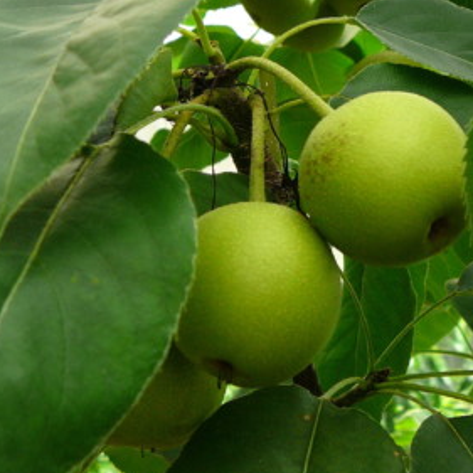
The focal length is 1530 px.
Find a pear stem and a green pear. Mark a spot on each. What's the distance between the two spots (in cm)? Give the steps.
Pear stem: pixel (258, 150), depth ≈ 47.1 cm
Green pear: pixel (258, 295), depth ≈ 40.9 cm
Gap in the image plane ≈ 4.3 cm
Depth gap = 47.1 - 40.9 = 6.2 cm
Straight-line distance = √(gap in the image plane² + depth gap²) = √(4.3² + 6.2²) = 7.5 cm
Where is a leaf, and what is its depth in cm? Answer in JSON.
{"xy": [47, 51], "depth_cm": 35.9}
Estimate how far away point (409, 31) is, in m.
0.494
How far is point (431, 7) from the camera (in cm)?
50.5
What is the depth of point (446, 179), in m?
0.425
